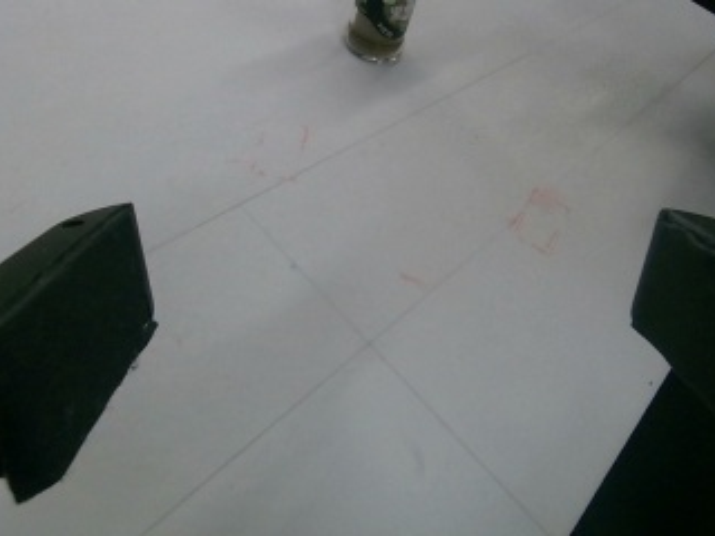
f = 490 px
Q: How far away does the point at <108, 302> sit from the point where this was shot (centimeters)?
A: Looks like 7.5 cm.
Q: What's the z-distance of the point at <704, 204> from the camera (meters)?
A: 0.324 m, roughly.
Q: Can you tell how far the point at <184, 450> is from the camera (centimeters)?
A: It's 17.0 cm away.
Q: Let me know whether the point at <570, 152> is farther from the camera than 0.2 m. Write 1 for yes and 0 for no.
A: 1
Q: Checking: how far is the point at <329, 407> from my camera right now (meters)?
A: The depth is 0.190 m.
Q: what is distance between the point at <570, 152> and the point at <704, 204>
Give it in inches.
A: Best guess: 3.9 in.
